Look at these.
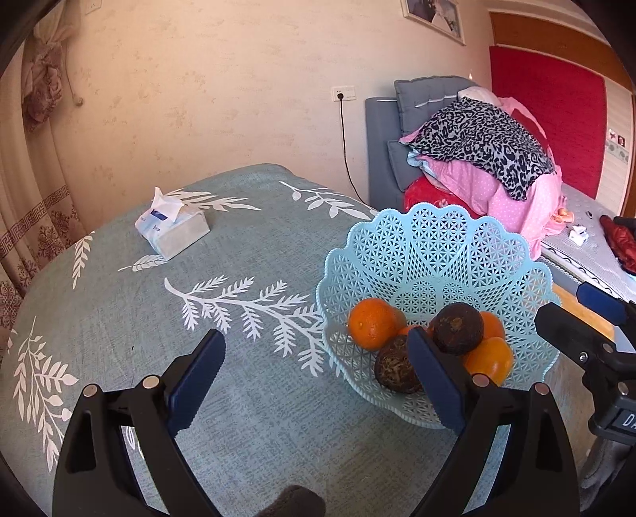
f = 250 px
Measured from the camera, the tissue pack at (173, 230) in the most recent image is 0.31 m away.
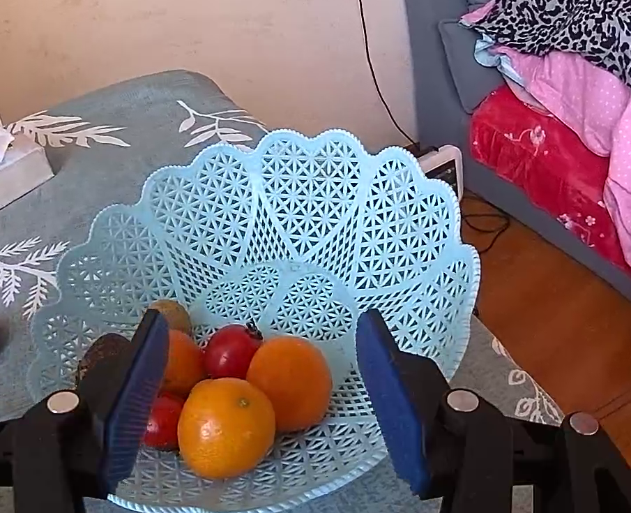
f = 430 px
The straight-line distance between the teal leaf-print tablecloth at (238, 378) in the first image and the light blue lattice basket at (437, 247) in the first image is 0.24 m.
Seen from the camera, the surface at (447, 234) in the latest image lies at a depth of 0.18 m.
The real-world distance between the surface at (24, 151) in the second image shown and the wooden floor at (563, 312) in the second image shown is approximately 1.27 m.
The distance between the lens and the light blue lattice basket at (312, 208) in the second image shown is 0.26 m.
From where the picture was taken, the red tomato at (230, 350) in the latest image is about 0.19 m away.
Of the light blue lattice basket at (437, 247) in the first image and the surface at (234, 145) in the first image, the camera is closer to the light blue lattice basket at (437, 247) in the first image.
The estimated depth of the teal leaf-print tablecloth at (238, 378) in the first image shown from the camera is 0.19 m.
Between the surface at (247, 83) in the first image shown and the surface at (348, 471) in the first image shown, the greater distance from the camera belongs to the surface at (247, 83) in the first image shown.
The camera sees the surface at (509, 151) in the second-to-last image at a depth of 0.78 m.
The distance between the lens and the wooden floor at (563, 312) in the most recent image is 1.08 m.
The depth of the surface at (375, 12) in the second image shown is 1.32 m.
